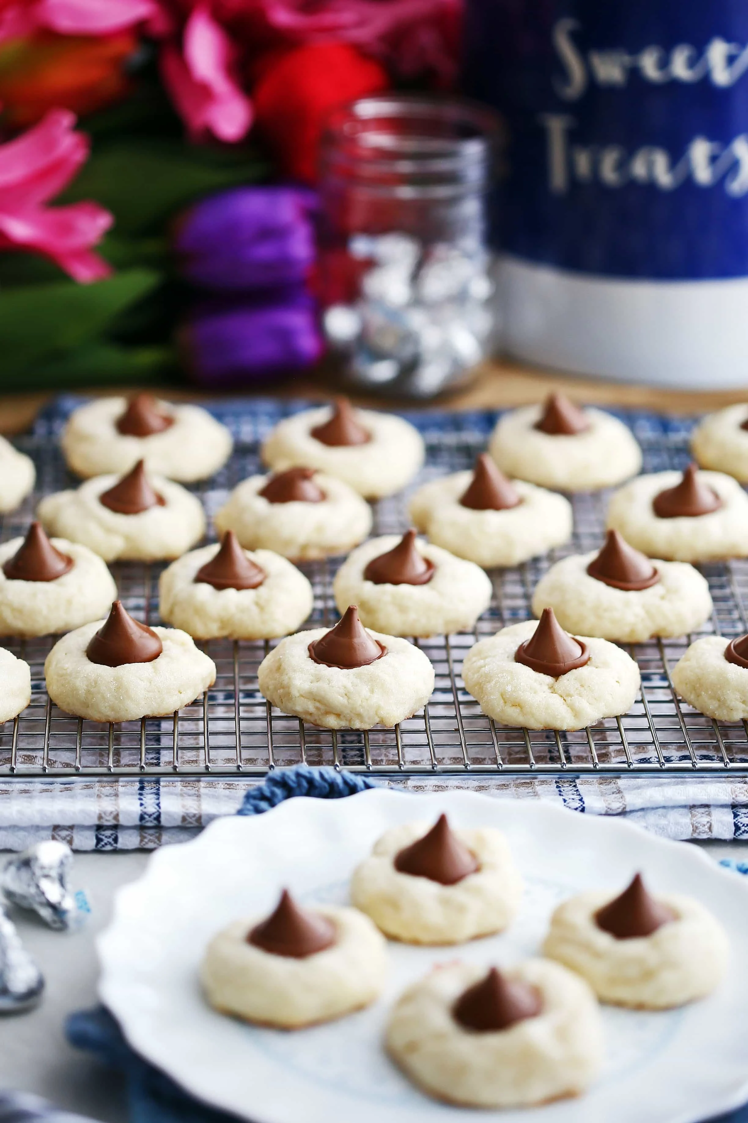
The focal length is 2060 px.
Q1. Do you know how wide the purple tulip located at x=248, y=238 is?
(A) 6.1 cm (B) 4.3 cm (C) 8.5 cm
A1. (B)

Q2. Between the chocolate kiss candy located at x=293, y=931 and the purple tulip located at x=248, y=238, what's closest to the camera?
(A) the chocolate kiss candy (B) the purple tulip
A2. (A)

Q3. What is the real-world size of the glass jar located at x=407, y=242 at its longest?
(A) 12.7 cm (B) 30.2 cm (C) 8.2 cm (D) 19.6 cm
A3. (A)

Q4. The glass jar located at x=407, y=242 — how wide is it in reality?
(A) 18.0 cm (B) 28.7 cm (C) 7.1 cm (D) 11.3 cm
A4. (C)

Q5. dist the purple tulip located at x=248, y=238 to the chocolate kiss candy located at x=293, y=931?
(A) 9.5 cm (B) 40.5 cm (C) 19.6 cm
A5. (B)

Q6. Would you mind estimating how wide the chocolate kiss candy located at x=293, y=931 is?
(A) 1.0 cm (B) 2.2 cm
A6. (B)

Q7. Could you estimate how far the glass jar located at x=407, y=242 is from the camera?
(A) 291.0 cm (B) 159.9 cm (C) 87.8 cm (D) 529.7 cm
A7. (C)

